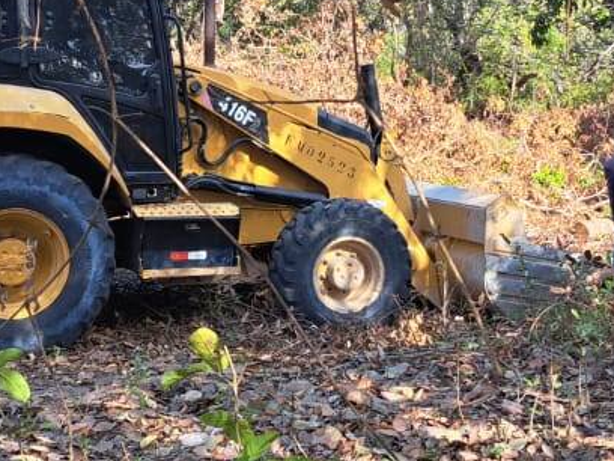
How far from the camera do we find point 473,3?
17.6 meters

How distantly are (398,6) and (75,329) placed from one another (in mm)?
4740

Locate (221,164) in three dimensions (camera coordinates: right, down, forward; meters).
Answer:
(-0.51, -0.40, 6.99)

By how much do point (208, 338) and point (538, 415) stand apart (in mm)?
2357

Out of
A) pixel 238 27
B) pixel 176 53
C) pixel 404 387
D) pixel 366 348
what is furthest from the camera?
pixel 238 27

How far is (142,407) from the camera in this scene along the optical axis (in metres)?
4.91

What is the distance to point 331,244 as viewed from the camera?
6.76 metres

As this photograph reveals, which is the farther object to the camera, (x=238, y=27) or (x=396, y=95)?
(x=238, y=27)

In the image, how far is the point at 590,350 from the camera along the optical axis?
5784 millimetres

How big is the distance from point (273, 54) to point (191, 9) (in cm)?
989

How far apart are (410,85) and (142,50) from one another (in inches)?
411

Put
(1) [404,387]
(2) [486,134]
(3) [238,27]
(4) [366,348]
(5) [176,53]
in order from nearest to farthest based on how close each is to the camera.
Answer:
(1) [404,387]
(4) [366,348]
(5) [176,53]
(2) [486,134]
(3) [238,27]

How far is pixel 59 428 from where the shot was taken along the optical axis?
4.48 metres

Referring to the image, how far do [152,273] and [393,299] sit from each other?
1.42 metres

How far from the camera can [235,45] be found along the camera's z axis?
18.2 meters

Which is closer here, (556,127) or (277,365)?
(277,365)

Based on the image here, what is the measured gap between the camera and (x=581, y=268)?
263 inches

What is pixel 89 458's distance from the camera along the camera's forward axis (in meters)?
4.26

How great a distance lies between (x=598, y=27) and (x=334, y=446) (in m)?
13.8

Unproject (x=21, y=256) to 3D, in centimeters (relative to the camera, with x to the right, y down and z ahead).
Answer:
(-154, 14, 626)

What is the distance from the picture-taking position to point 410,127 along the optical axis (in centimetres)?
1568

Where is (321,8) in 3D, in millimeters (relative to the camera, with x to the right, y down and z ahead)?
(222, -3479, 18099)

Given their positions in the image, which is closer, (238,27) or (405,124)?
(405,124)
